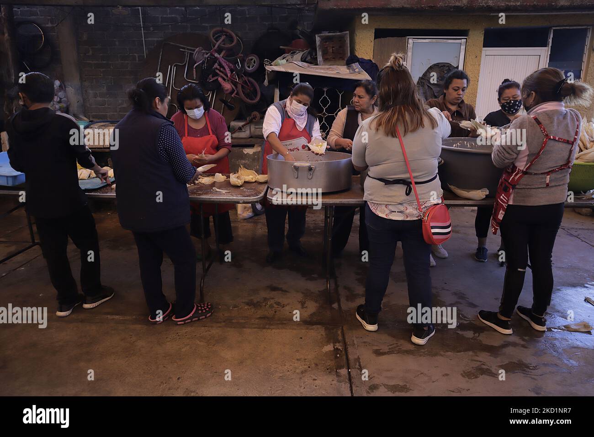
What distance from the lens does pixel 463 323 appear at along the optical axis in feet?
10.7

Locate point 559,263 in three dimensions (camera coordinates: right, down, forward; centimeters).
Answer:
(286, 49, 442)

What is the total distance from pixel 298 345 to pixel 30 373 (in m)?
1.80

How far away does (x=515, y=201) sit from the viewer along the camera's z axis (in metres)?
2.85

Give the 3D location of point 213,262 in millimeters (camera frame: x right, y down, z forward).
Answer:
(-888, 467, 4305)

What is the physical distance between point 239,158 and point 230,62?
67.4 inches

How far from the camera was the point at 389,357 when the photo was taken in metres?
2.84

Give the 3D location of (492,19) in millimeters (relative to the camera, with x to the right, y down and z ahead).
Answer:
(3015, -3064, 6277)

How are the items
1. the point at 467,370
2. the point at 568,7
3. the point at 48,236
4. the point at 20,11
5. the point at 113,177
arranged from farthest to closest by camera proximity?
the point at 20,11
the point at 568,7
the point at 113,177
the point at 48,236
the point at 467,370

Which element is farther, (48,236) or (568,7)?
(568,7)

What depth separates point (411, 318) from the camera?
10.0ft

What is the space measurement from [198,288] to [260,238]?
4.81 feet

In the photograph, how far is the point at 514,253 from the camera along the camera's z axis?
2951mm

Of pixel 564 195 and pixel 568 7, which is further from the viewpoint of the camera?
pixel 568 7

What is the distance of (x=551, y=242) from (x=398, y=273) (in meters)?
1.57

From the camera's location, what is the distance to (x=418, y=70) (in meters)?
6.50

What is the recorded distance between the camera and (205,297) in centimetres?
369

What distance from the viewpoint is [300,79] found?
6254mm

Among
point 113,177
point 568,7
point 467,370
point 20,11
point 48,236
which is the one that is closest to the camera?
point 467,370

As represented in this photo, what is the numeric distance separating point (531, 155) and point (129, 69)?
723 cm

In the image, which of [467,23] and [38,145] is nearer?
[38,145]

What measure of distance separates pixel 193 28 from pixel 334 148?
16.4ft
